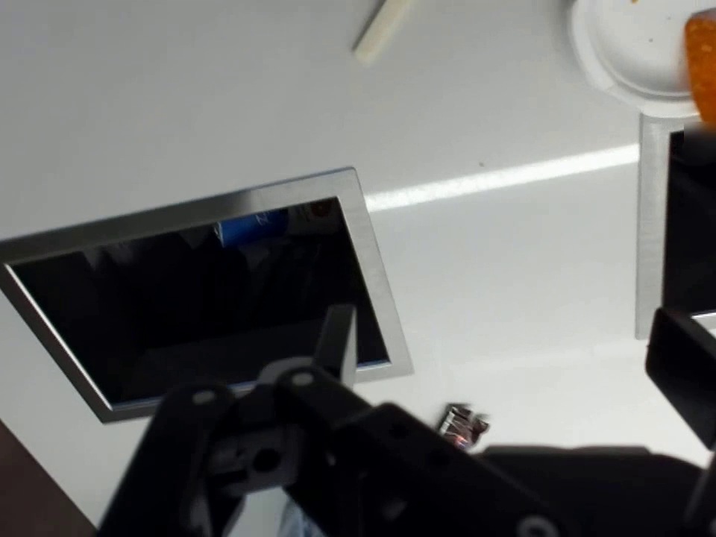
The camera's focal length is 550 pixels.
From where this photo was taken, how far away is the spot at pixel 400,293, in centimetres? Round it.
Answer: 41
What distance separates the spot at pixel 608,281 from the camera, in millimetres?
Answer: 390
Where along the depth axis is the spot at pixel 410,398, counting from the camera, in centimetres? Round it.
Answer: 47
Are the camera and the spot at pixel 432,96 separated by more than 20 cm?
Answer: Yes
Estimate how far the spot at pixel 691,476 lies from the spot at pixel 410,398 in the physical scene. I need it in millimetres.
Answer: 394
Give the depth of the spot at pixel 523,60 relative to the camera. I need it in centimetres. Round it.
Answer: 31
